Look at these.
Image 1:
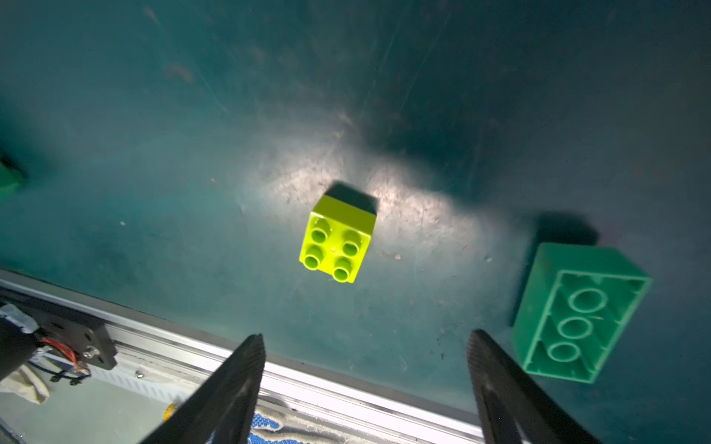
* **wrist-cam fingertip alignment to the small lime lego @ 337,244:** 0.008 m left; 0.016 m up
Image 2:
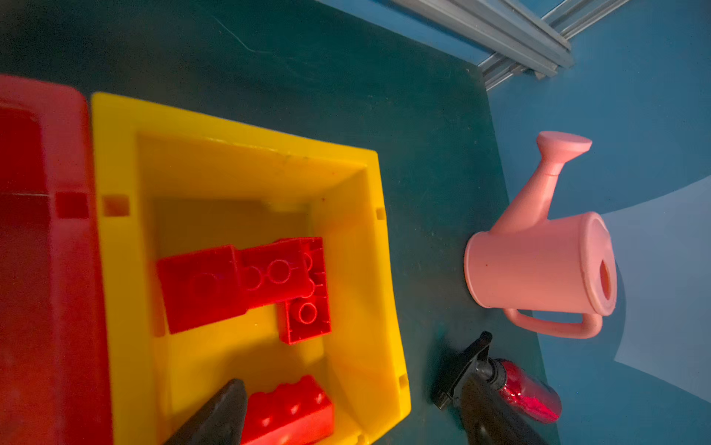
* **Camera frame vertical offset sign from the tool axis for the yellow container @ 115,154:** Up
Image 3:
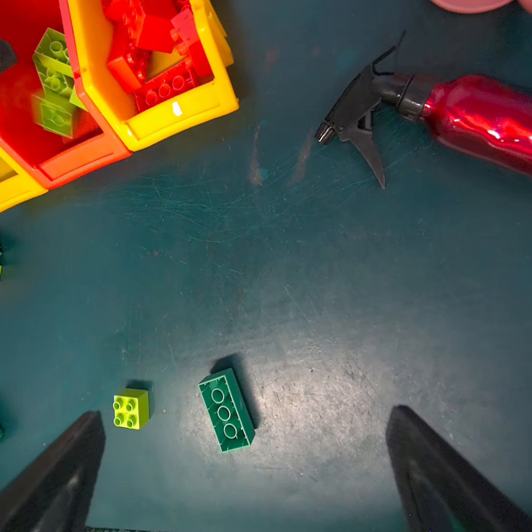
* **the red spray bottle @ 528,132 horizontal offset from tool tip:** 0.193 m right
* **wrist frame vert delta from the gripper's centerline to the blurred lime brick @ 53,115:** 0.061 m up
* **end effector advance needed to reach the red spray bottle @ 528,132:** 0.145 m
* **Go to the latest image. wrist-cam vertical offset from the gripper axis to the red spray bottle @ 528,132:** 0.063 m up
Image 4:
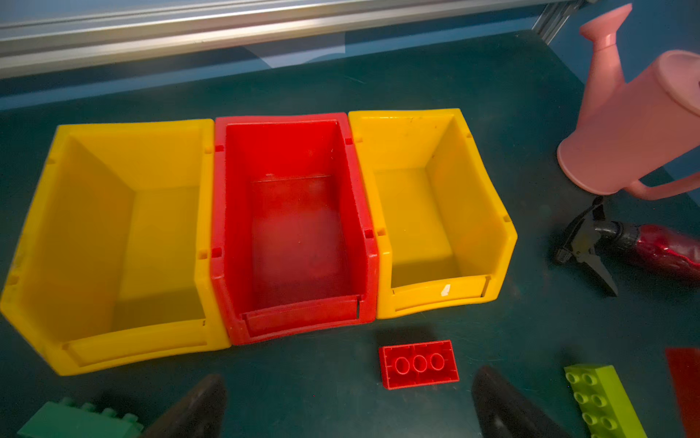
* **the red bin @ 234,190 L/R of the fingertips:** Left
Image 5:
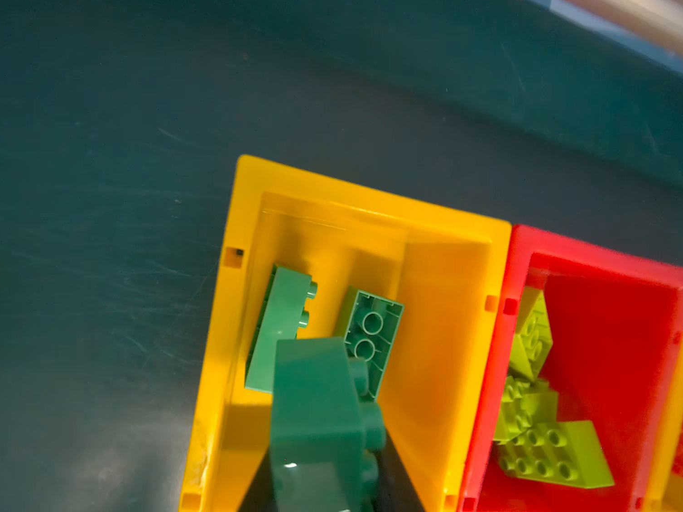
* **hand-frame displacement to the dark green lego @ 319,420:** 0.001 m left; 0.025 m up; 0.015 m back
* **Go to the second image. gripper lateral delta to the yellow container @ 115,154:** 0.076 m left
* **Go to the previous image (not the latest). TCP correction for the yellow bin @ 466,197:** 0.121 m right; 0.008 m up
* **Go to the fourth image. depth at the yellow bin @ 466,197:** 0.241 m
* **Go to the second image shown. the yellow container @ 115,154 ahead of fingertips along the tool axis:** 0.023 m
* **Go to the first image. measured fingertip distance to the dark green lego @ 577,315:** 0.101 m
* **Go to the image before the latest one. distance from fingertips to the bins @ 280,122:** 0.210 m
